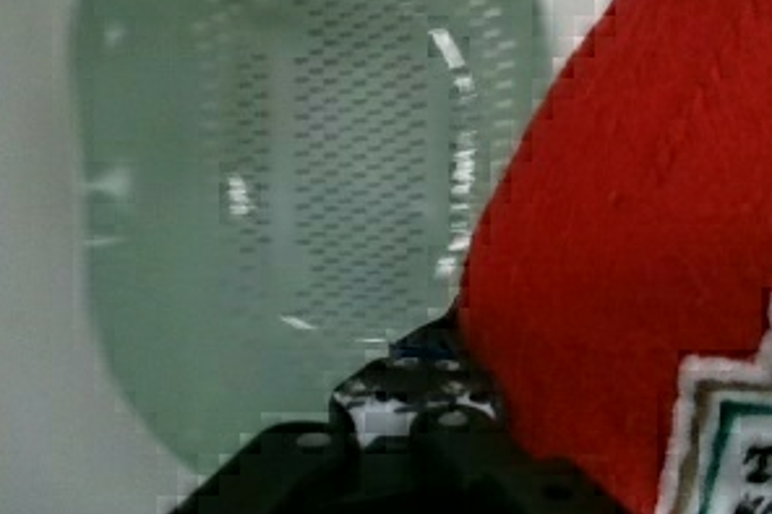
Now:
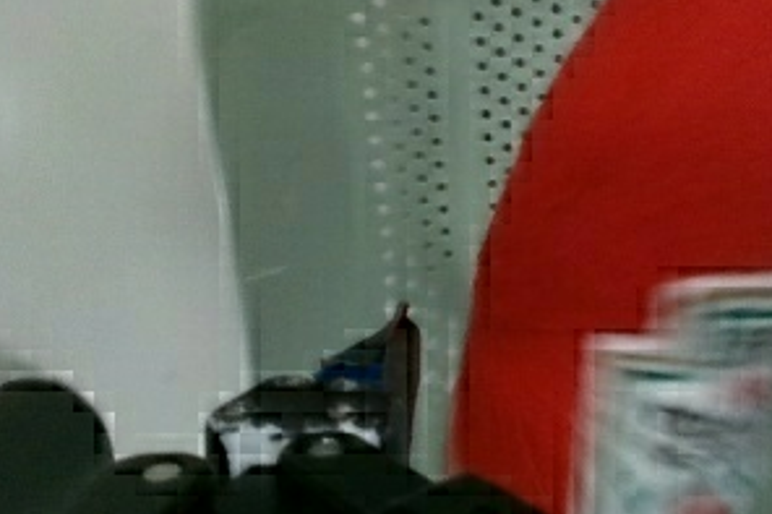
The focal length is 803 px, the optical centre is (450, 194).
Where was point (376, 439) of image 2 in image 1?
on the gripper
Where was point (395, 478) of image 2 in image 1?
on the gripper
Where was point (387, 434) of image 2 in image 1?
on the gripper
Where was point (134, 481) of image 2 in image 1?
on the gripper
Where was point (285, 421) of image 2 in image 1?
on the gripper
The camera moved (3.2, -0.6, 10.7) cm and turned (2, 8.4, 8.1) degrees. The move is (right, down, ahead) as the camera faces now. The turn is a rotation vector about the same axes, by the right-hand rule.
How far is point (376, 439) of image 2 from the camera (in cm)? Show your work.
Same point in image 1: it moves with the camera, so can't triangulate
Estimated depth ≈ 11.0 cm
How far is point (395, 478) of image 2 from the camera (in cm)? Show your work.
Same point in image 1: it moves with the camera, so can't triangulate
Estimated depth ≈ 9.4 cm
